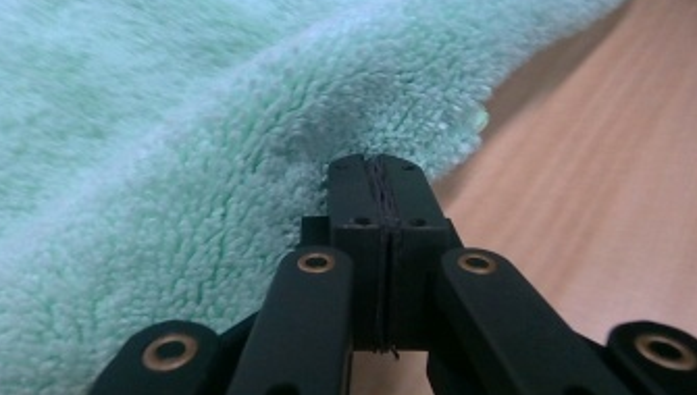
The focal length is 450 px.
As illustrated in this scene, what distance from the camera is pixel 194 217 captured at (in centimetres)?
9.4

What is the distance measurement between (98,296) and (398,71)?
82mm

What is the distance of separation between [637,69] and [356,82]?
0.112 meters

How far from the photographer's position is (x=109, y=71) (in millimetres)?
124

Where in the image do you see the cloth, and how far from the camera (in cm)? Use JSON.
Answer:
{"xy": [109, 109], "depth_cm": 11.9}

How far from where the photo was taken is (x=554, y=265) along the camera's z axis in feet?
0.396

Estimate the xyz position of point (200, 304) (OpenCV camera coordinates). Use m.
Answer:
(-0.030, 0.022, 0.090)

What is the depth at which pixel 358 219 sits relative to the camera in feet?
0.271

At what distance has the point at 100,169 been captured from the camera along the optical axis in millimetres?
99

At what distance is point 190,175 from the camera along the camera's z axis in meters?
0.095

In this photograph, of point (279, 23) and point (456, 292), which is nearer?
point (456, 292)

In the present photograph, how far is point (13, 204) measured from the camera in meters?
0.104

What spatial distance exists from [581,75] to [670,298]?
0.075 metres

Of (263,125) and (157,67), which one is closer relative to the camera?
(263,125)

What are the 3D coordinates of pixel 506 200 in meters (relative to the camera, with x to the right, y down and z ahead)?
(0.044, 0.001, 0.127)

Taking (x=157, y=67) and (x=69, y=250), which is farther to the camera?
(x=157, y=67)

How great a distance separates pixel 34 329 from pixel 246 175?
4.8 centimetres

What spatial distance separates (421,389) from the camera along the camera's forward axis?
10.2 cm
